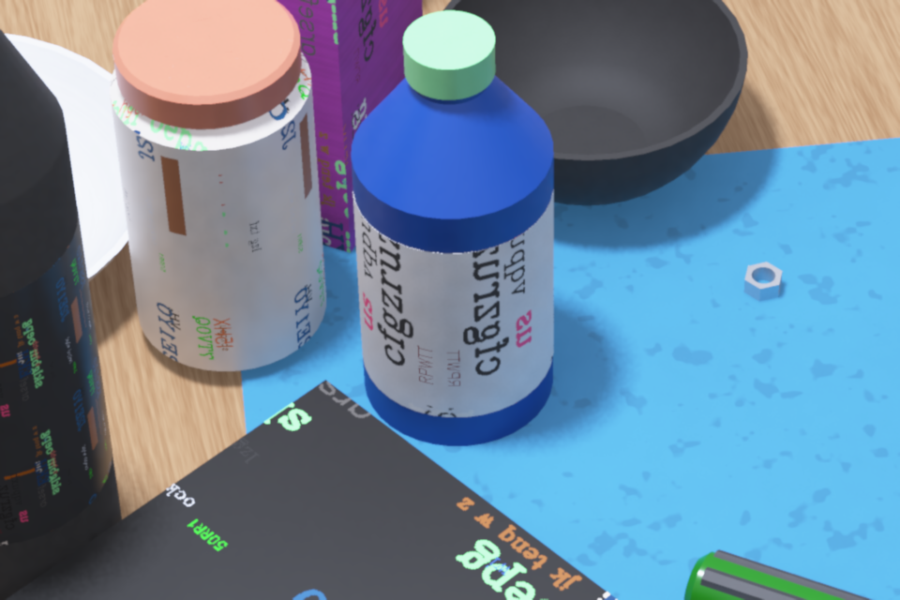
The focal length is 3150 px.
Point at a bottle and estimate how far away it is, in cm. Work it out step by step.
Location: (455, 243)
Edges: (355, 230), (553, 226)
Span in the image = sqrt((553 - 355)^2 + (230 - 226)^2) = 198 px
Physical span ≈ 6.7 cm
Depth = focal length * physical span / span in the image = 3150 * 6.7 / 198 = 106.6 cm
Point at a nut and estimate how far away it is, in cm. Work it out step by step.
Location: (766, 275)
Edges: (745, 277), (780, 285)
Span in the image = sqrt((780 - 745)^2 + (285 - 277)^2) = 36 px
Physical span ≈ 1.3 cm
Depth = focal length * physical span / span in the image = 3150 * 1.3 / 36 = 113.8 cm
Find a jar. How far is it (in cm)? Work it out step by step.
Location: (219, 180)
Edges: (122, 190), (317, 177)
Span in the image = sqrt((317 - 122)^2 + (190 - 177)^2) = 195 px
Physical span ≈ 6.8 cm
Depth = focal length * physical span / span in the image = 3150 * 6.8 / 195 = 109.8 cm
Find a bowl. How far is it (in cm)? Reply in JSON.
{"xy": [620, 85], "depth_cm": 124.1}
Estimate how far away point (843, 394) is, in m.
1.128
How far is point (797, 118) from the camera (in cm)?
124.0
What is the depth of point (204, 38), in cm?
107.1
